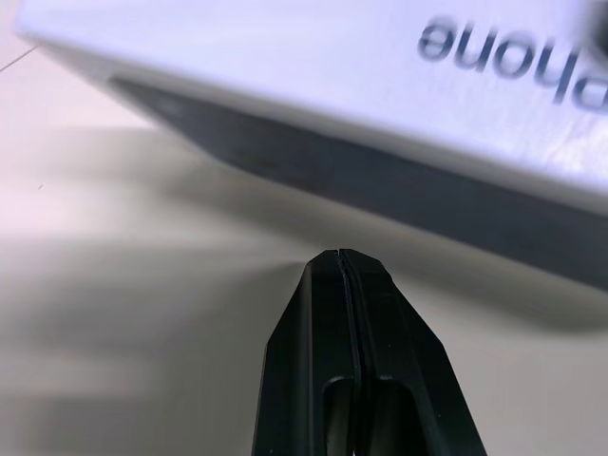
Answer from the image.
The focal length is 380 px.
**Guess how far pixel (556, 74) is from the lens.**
Somewhere near 5.7 centimeters.

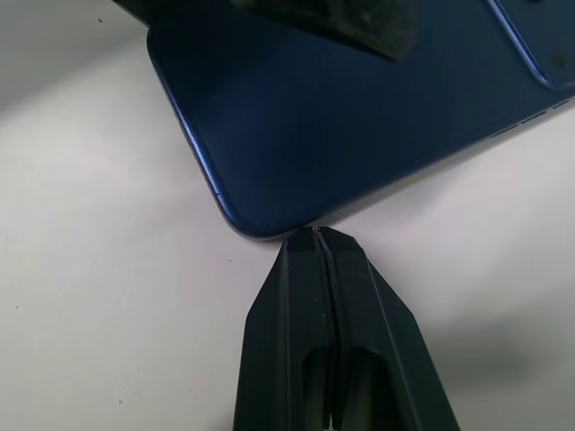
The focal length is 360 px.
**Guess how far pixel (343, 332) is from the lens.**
Somewhere near 5.9 centimeters.

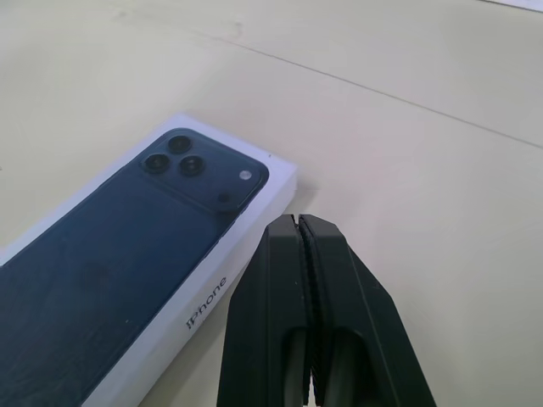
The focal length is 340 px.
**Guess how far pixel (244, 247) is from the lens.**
Somewhere near 14.4 centimeters.

